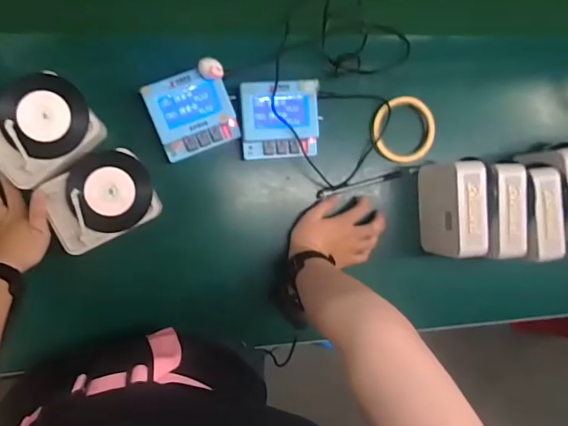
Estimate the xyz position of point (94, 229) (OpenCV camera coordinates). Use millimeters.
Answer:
(-235, 20, 512)

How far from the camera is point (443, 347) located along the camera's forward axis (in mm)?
1859

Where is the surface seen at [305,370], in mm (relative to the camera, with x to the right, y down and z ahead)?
(30, 222, 596)

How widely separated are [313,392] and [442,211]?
1.004 ft

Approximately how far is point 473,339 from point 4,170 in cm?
176.5

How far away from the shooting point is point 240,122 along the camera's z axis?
22.01 inches

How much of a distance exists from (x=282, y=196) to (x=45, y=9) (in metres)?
0.42

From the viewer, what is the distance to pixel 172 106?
53.3 cm

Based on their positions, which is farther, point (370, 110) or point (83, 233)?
point (370, 110)

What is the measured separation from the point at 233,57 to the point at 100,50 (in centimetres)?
19.5

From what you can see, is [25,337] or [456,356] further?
[456,356]

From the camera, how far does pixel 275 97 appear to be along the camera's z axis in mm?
558

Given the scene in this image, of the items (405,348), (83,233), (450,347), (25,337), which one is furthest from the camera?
(450,347)

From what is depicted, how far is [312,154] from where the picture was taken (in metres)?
0.58

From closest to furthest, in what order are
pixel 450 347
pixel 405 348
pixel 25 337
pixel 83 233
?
pixel 405 348, pixel 83 233, pixel 25 337, pixel 450 347

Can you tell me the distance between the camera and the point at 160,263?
635mm

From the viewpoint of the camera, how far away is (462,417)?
30.6 cm

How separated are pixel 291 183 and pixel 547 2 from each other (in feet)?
1.61

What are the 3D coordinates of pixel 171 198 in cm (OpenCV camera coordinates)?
(-17.1, -2.1, 63.2)

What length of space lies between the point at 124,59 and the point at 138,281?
0.33 metres

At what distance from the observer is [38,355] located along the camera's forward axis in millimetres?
569

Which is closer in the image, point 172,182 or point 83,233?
point 83,233

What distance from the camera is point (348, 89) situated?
60.4cm
